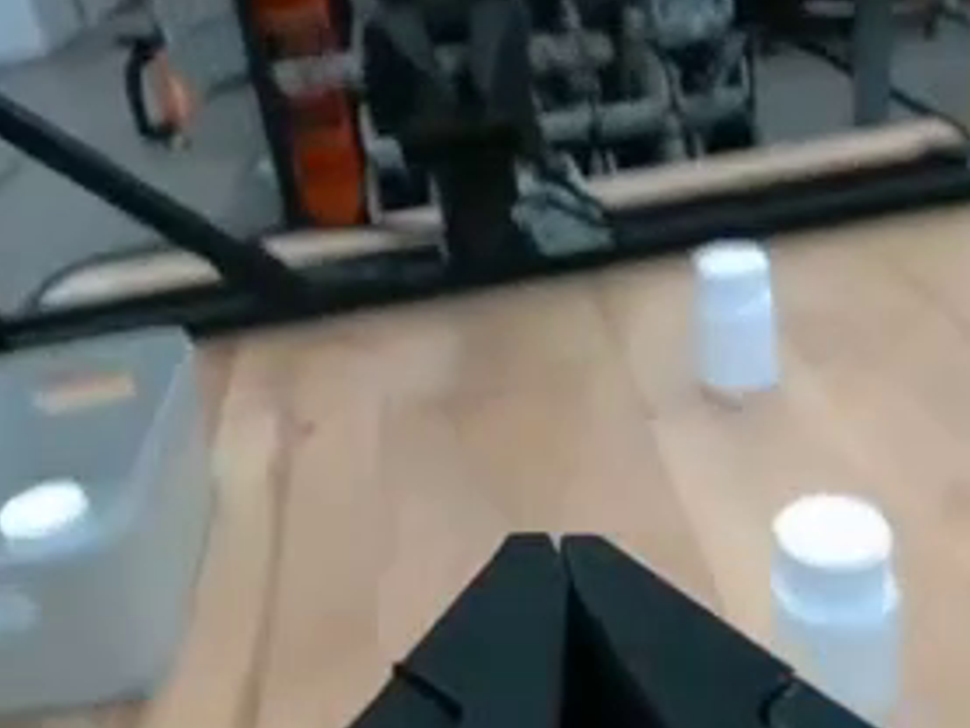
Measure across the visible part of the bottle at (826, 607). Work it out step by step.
Real size: about 3.9 cm
Opposite edges: (775, 607), (898, 607)
Size in pixels = 898 - 775 = 123 px
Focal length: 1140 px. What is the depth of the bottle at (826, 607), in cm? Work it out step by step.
Depth = focal length * real size / size in pixels = 1140 * 3.9 / 123 = 36.1 cm
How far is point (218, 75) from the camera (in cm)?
311.0
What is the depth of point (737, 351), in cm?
58.7
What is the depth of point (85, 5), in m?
5.328
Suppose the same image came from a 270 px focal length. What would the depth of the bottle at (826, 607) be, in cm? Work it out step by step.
Depth = focal length * real size / size in pixels = 270 * 3.9 / 123 = 8.6 cm
